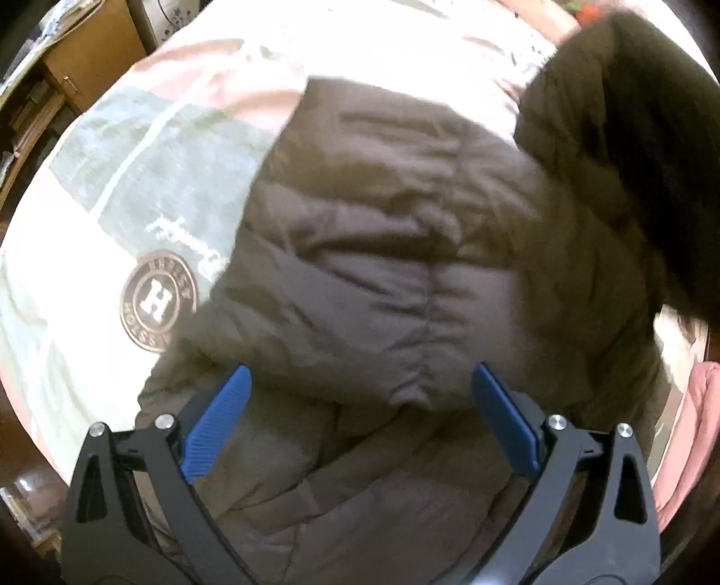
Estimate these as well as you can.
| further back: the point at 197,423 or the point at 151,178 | the point at 151,178 |
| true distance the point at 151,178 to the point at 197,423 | 25.1 cm |
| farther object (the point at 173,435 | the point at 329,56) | the point at 329,56 |
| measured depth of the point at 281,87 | 22.7 cm |
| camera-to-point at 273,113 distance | 22.3 cm |
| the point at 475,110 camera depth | 26.1 cm |
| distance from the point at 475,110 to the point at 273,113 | 23.2 cm |
